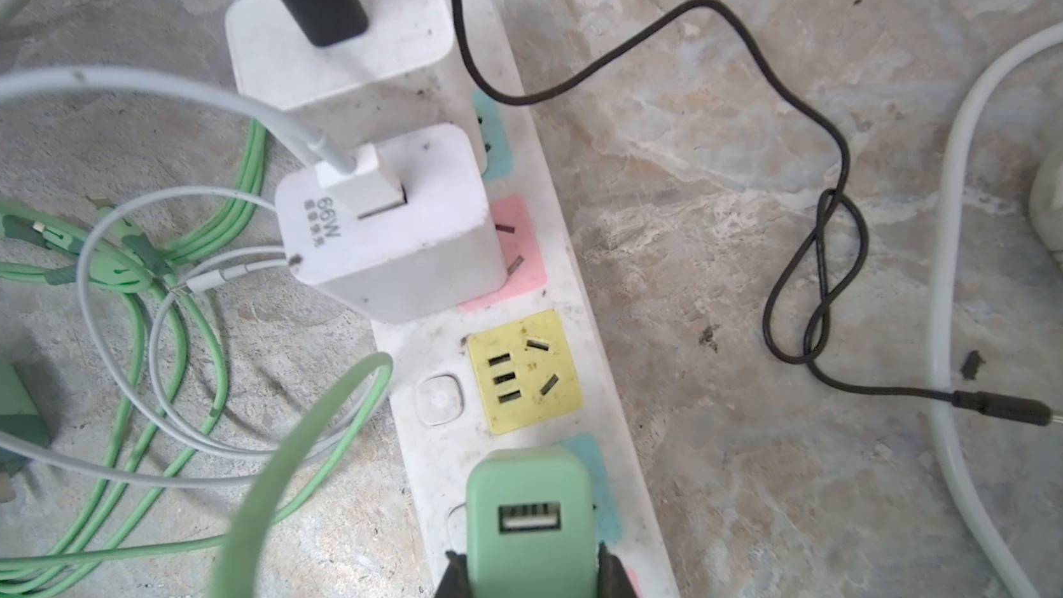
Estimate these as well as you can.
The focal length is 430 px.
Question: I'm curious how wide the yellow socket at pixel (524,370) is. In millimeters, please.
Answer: 34 mm

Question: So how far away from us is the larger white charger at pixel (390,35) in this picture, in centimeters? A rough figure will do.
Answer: 10 cm

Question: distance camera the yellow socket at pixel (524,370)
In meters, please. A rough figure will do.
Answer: 0.15 m

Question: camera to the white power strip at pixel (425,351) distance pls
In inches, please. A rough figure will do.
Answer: 6 in

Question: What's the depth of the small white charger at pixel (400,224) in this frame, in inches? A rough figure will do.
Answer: 4 in

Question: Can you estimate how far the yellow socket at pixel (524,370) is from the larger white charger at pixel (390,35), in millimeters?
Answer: 97 mm

